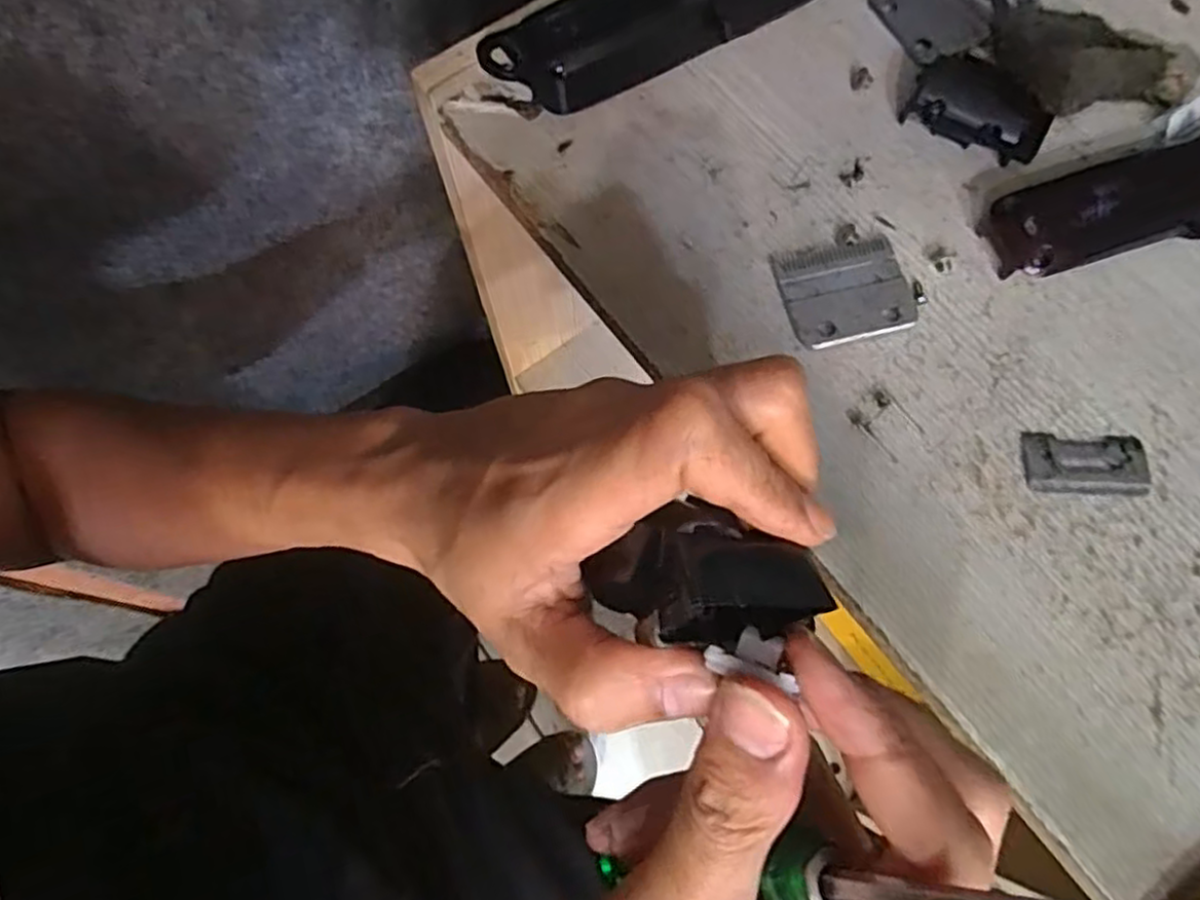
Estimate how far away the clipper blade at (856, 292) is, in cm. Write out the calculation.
Edges: (788, 320), (920, 289)
Actual size ≈ 5.1 cm
Size in the image = √((920 − 788)² + (320 − 289)²) = 136 px
Focal length ≈ 740 px
Depth = focal length × actual size ÷ size in the image = 740 × 5.1 ÷ 136 = 27.7 cm
